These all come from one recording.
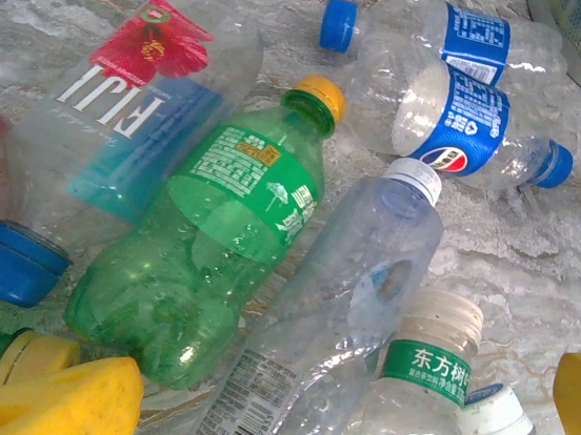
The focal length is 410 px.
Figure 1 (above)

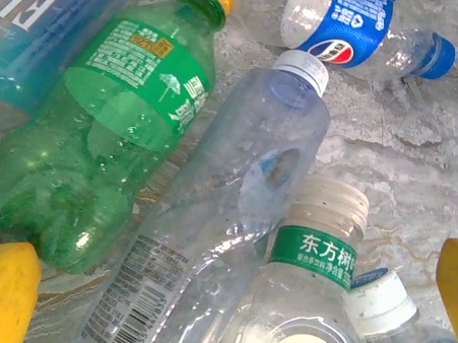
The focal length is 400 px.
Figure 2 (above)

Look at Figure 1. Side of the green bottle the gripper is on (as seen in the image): right
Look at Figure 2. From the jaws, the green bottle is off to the left as seen in the photo.
